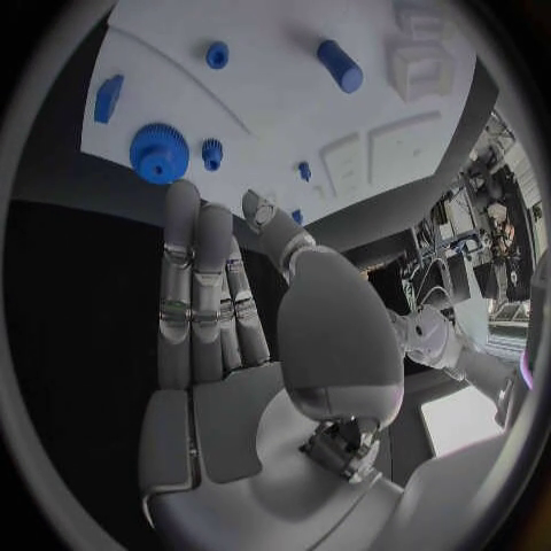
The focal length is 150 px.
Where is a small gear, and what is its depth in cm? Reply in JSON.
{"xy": [212, 152], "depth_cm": 11.8}
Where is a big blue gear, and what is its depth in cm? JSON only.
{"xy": [160, 152], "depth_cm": 9.7}
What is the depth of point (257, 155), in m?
0.153
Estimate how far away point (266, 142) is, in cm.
13.9
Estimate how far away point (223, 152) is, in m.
0.139
